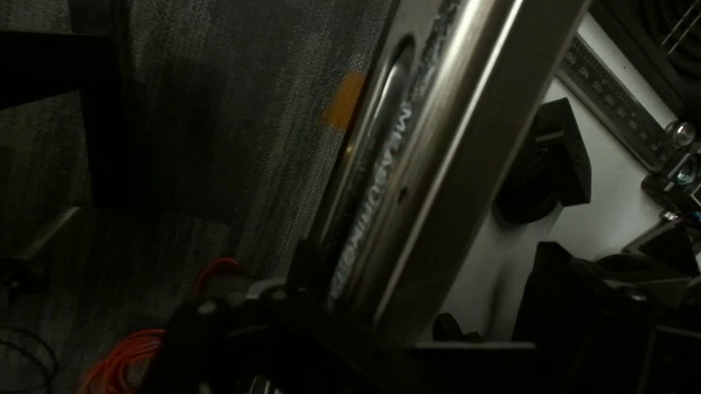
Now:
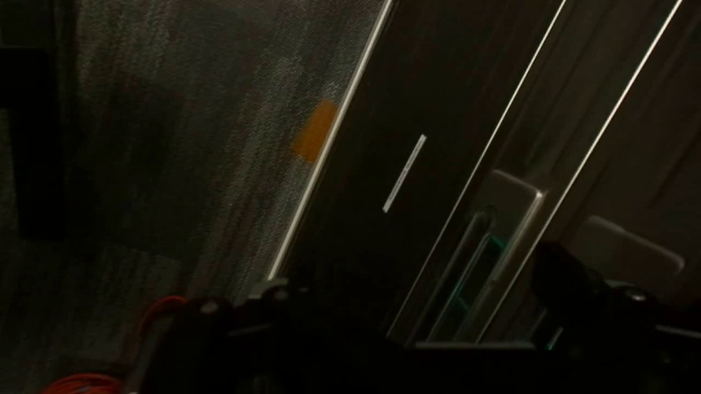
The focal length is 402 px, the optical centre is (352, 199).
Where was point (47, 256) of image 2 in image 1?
[116, 225]
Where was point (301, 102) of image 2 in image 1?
[331, 73]
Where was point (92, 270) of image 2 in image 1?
[154, 236]
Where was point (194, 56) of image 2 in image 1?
[234, 36]
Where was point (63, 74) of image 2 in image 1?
[122, 59]
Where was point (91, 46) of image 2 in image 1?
[144, 33]
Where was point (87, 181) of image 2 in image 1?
[146, 156]
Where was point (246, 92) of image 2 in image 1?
[281, 67]
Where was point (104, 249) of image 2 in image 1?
[163, 217]
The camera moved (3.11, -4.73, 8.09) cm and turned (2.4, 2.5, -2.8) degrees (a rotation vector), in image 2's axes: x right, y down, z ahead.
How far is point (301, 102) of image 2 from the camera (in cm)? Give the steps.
Match in image 1: (331, 73)
Lens distortion: small
Without the rotation = (331, 73) rotated by (-2.4, -2.5, 2.8) degrees = (319, 90)
Parallax in x = 319 − 301 = 18 px
Pixels from centre = 319 − 352 = -33 px
Depth = (focal length × move right − pixels from centre × move ahead) / parallax = (402 × 3.11 − (-33) × 8.09) / 18 = (1250.22 − (-266.97)) / 18 = 1517.19 / 18 = 84.3 cm
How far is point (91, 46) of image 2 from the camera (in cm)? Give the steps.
Match in image 1: (144, 33)
Lens distortion: small
Without the rotation = (144, 33) rotated by (-2.4, -2.5, 2.8) degrees = (133, 38)
Parallax in x = 133 − 91 = 42 px
Pixels from centre = 133 − 352 = -219 px
Depth = (focal length × move right − pixels from centre × move ahead) / parallax = (402 × 3.11 − (-219) × 8.09) / 42 = (1250.22 − (-1771.71)) / 42 = 3021.93 / 42 = 72.0 cm
